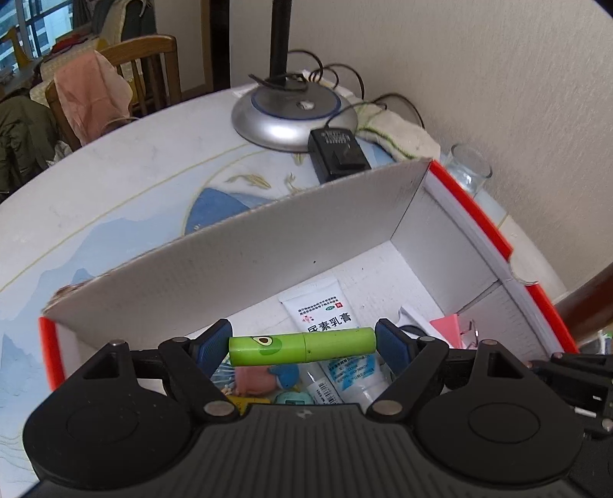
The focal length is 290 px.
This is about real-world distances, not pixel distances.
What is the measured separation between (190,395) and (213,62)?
2324 millimetres

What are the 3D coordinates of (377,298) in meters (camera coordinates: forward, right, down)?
(0.253, 0.068, 0.039)

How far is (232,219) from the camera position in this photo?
0.481 feet

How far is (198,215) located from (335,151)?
0.529 feet

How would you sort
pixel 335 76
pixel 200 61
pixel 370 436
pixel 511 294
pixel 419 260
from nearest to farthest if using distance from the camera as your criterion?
pixel 370 436
pixel 511 294
pixel 419 260
pixel 335 76
pixel 200 61

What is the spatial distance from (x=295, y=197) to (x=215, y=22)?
2183 millimetres

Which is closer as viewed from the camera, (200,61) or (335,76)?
(335,76)

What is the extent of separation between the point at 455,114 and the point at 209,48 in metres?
1.913

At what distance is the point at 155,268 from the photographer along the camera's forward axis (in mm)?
138

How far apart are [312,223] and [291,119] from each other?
0.708 feet

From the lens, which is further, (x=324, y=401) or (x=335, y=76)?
(x=335, y=76)

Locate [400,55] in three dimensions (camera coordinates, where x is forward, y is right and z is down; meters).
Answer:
(0.402, 0.176, -0.360)

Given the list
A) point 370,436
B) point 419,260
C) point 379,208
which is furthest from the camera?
point 419,260

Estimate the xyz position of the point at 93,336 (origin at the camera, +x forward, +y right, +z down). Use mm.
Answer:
(144, -136, 52)

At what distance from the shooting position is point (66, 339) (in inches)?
4.51

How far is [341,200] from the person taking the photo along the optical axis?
0.185m

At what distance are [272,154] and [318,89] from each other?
0.148m

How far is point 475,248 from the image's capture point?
18.9cm

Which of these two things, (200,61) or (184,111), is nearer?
(184,111)

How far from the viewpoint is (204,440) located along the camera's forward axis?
0.047 meters

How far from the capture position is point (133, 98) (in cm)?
77.5

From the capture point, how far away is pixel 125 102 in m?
0.726

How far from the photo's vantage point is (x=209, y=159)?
332mm
